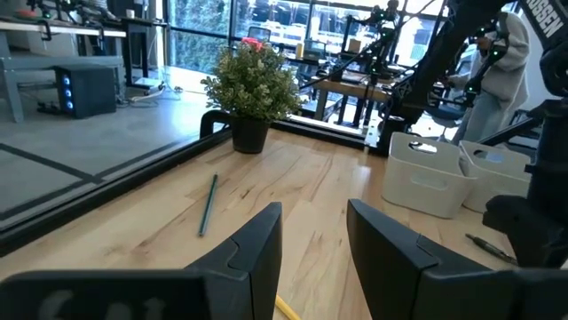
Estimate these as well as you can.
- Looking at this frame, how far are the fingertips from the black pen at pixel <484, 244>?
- I estimate 429 millimetres.
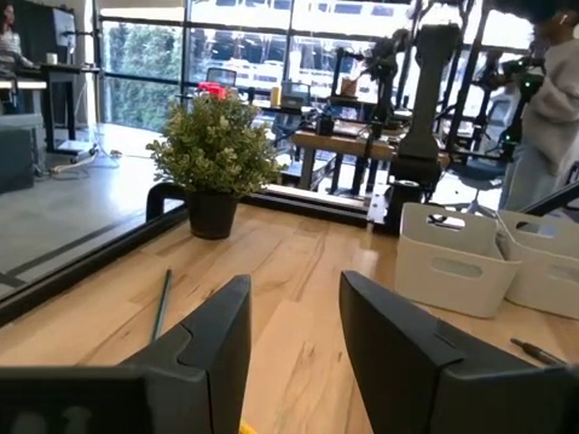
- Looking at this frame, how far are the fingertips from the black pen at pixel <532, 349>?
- I estimate 441 millimetres.
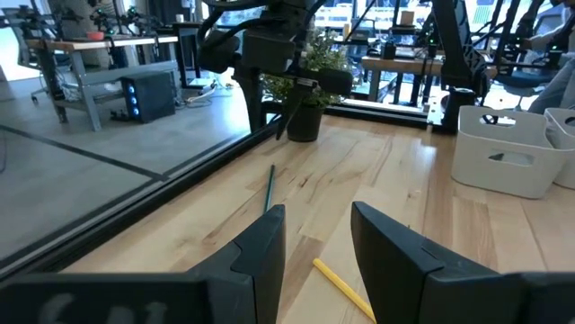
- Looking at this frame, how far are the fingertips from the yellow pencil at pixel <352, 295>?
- I estimate 198 millimetres.
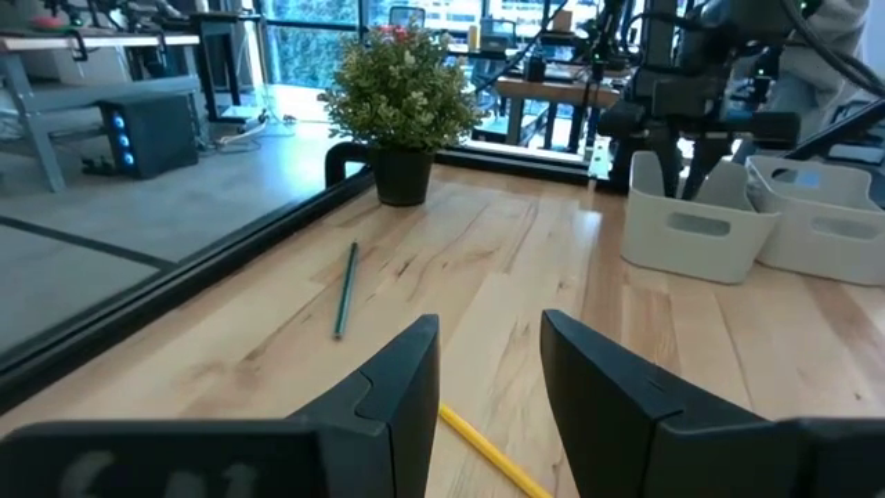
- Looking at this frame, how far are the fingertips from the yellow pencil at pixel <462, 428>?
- I estimate 193 millimetres.
